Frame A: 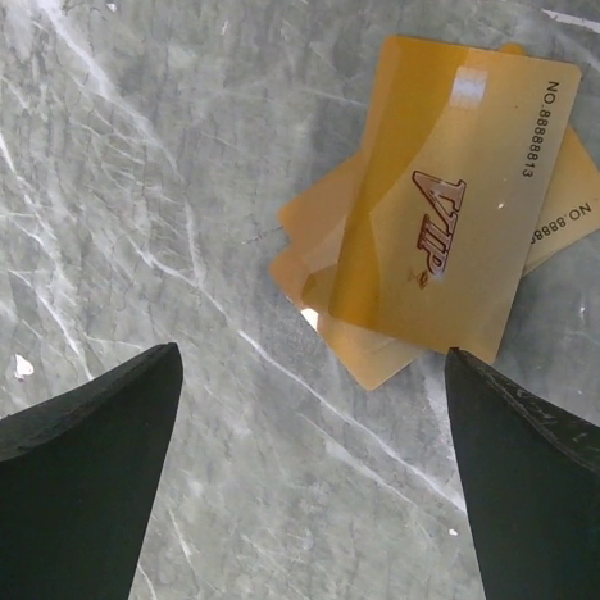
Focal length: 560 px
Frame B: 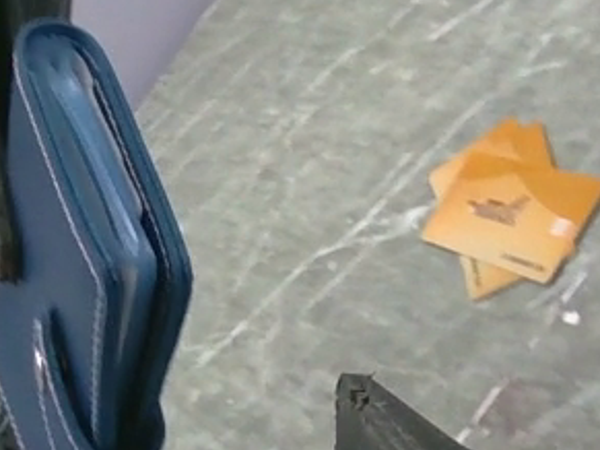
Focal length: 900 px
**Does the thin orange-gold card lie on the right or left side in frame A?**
right

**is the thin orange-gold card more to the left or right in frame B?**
right

